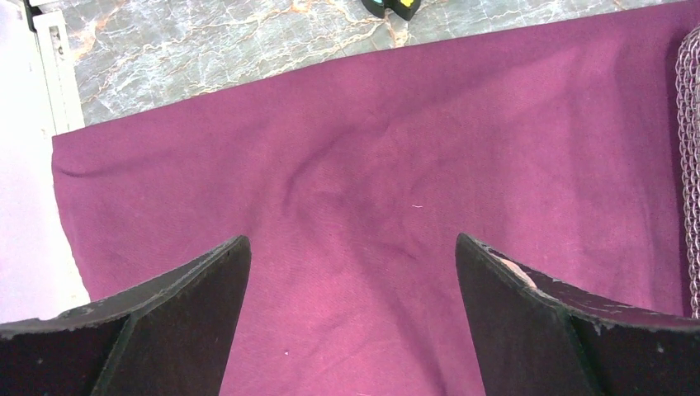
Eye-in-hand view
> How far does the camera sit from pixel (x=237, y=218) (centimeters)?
25.7 cm
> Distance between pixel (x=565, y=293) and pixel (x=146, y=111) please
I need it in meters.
0.284 m
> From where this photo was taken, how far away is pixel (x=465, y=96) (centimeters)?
24.1 cm
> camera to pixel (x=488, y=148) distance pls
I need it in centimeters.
24.1 cm
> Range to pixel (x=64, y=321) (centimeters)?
6.7 cm
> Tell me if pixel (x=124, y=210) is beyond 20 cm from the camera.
yes
